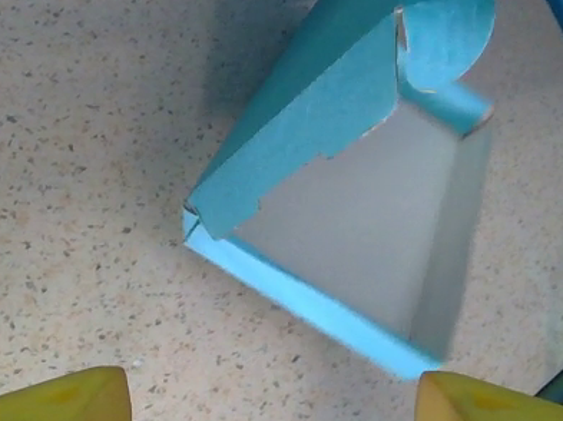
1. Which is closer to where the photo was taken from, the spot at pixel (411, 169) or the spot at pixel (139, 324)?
the spot at pixel (139, 324)
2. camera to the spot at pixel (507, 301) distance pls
around 405 mm
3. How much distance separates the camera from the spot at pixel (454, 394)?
around 80 mm
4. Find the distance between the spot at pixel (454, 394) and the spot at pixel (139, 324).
around 201 mm
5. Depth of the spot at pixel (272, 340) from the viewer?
around 292 mm
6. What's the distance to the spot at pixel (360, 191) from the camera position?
around 331 mm
